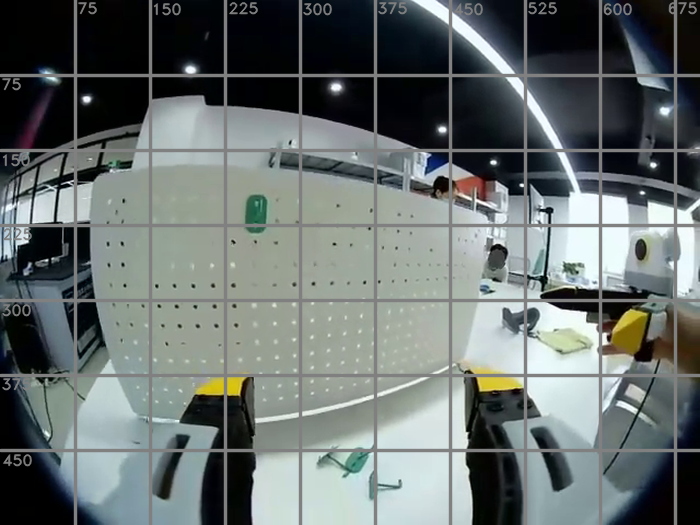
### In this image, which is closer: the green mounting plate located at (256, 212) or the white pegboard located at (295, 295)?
The green mounting plate.

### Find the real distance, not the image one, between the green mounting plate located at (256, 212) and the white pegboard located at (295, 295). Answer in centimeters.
11.5 cm.

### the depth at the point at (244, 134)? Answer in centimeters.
214.0 cm.

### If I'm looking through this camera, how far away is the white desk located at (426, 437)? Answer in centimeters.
28.0 cm.

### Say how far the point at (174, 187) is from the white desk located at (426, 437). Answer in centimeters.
48.9 cm.

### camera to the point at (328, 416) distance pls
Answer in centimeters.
33.0 cm.

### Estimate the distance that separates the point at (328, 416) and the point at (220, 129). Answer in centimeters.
291.0 cm.

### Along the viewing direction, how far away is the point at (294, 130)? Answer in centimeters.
242.6 cm.

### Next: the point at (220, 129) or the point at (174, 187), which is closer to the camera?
The point at (174, 187).

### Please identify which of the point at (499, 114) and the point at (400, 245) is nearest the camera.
The point at (400, 245).

